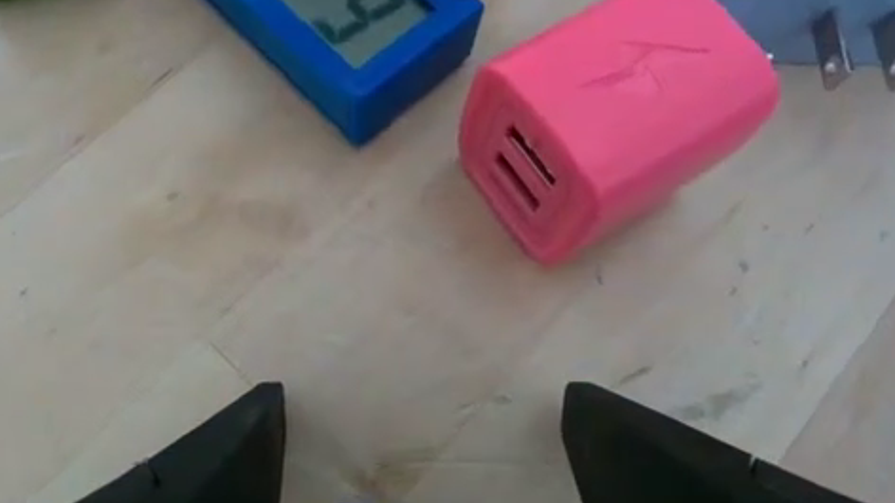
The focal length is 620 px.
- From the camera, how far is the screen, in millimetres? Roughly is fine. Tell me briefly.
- Close to 115 mm.
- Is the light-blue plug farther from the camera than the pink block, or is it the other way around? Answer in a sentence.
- I'd go with the light-blue plug.
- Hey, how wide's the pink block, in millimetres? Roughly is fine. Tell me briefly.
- 32 mm or so.
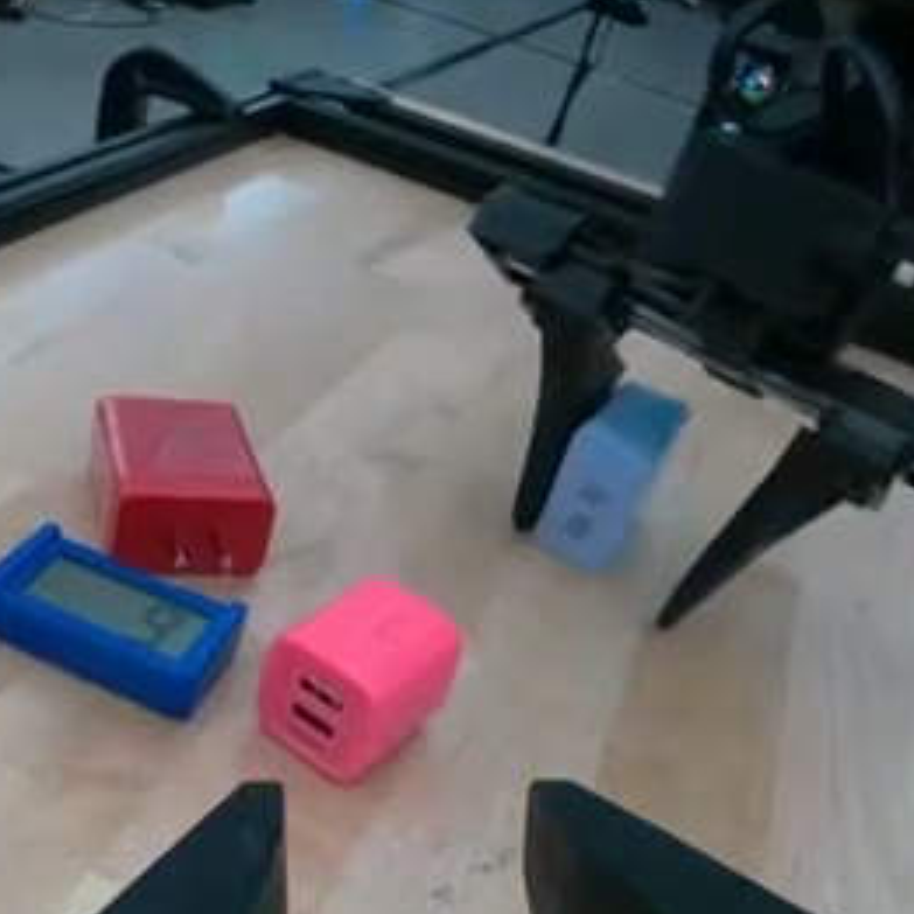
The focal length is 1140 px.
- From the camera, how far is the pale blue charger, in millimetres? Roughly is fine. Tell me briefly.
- Close to 364 mm.
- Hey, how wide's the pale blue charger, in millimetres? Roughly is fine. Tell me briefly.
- 29 mm or so.
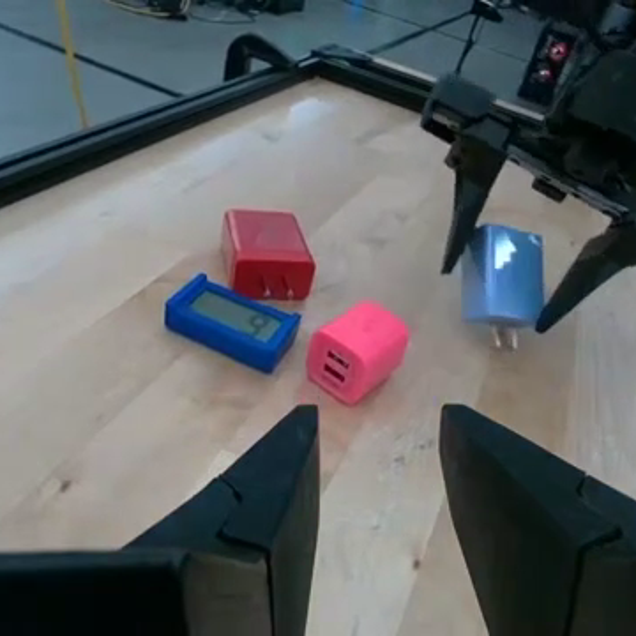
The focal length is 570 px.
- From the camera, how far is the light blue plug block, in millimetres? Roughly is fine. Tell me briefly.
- Close to 330 mm.
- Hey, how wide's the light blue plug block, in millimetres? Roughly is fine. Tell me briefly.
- 47 mm or so.
